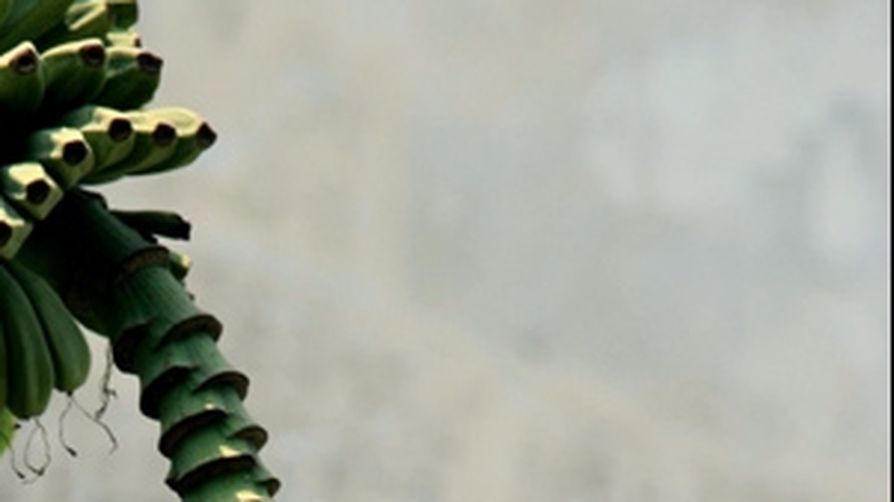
The actual distance between the green banana at (x=22, y=346) and pixel (x=108, y=295) is close to 0.06 m.
From the lens, the green banana at (x=22, y=346) is about 1.73 m away.
From where the picture was taken, pixel (x=102, y=245) is about 1.70 m away.
